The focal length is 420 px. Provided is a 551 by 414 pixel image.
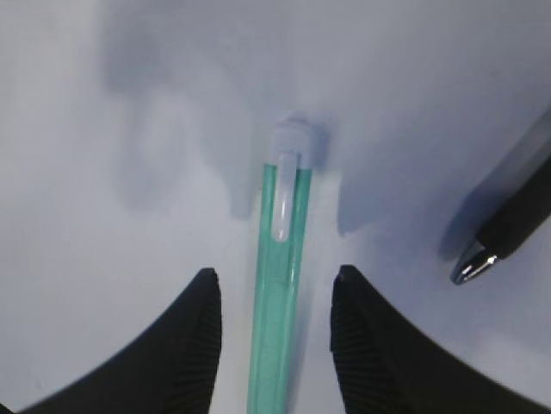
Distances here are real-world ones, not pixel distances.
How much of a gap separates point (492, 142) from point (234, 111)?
0.270 ft

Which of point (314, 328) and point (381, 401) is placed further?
point (314, 328)

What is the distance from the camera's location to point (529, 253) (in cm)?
14.0

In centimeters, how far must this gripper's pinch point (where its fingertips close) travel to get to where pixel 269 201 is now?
2.9

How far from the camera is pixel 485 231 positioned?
133 millimetres

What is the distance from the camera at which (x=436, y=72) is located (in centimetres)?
12.8

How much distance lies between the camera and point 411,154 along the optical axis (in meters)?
0.137

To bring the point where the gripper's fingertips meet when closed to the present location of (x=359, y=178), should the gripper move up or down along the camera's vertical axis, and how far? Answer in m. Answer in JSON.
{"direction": "up", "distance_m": 0.029}

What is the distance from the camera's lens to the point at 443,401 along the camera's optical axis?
0.061m

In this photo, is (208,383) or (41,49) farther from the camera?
(41,49)

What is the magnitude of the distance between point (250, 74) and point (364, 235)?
0.221 ft

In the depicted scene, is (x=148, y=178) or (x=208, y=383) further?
(x=148, y=178)

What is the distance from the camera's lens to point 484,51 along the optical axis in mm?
123

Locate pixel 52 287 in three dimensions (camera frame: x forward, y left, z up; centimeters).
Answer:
(18.2, 9.6, -4.2)

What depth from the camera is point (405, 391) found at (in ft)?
0.210

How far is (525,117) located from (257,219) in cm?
9.1

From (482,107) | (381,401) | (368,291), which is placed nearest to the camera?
(381,401)

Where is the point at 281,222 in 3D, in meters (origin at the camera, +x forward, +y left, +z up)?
(0.138, -0.002, -0.011)

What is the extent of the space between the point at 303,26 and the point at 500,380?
0.475 ft

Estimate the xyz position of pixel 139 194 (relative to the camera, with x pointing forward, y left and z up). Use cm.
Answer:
(15.9, 5.2, -0.1)

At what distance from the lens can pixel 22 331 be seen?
0.640 feet

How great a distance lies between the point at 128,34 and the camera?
0.140m

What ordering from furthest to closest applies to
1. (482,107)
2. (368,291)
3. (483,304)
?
(483,304)
(482,107)
(368,291)

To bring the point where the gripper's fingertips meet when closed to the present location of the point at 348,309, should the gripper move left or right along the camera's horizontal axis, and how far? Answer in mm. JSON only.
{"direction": "right", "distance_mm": 17}

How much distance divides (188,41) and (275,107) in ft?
0.116

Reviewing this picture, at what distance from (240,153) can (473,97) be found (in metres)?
0.076

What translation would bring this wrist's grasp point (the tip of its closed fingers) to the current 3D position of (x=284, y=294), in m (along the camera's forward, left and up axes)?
(0.030, -0.004, -0.012)
